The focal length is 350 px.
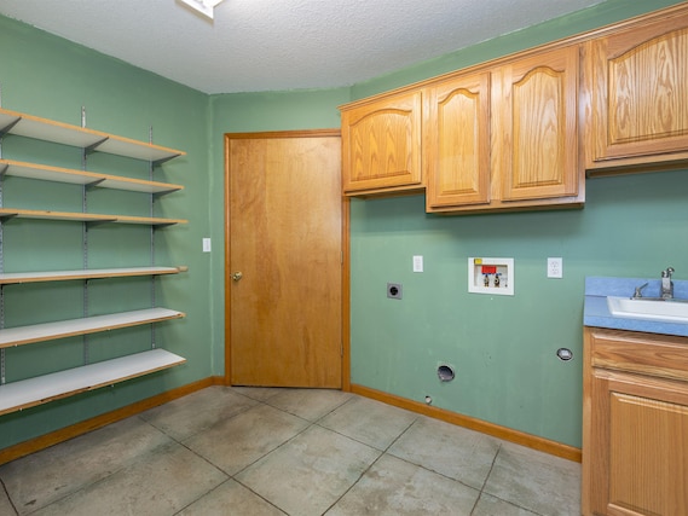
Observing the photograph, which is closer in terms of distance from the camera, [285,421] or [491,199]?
[491,199]

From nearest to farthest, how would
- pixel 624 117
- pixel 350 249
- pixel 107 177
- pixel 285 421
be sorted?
pixel 624 117
pixel 107 177
pixel 285 421
pixel 350 249

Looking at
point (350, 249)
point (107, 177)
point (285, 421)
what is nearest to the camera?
point (107, 177)

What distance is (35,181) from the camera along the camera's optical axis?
202 cm

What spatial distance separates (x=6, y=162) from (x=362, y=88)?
7.69 feet

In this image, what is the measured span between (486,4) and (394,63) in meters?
0.74

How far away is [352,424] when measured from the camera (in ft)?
7.94

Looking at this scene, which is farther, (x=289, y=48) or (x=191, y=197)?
(x=191, y=197)

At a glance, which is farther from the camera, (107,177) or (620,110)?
(107,177)

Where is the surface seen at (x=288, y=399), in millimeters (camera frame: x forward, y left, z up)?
(2786, 455, -1145)

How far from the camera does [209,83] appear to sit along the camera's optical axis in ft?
9.21

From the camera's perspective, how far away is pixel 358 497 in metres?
1.75

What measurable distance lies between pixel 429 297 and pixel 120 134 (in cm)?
252

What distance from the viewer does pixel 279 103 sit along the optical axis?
2941 millimetres

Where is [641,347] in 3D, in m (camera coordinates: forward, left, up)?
(1.45, -1.19, -0.36)

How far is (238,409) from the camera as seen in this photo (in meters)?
2.62

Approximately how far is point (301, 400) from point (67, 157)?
2.38 metres

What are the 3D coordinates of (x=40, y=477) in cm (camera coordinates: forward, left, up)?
(179, 164, -119)

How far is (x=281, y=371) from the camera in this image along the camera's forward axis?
9.79 feet

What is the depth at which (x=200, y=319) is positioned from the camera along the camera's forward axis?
9.74 ft

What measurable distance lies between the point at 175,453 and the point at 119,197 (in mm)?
1760

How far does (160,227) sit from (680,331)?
302 centimetres

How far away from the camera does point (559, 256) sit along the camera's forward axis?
209cm
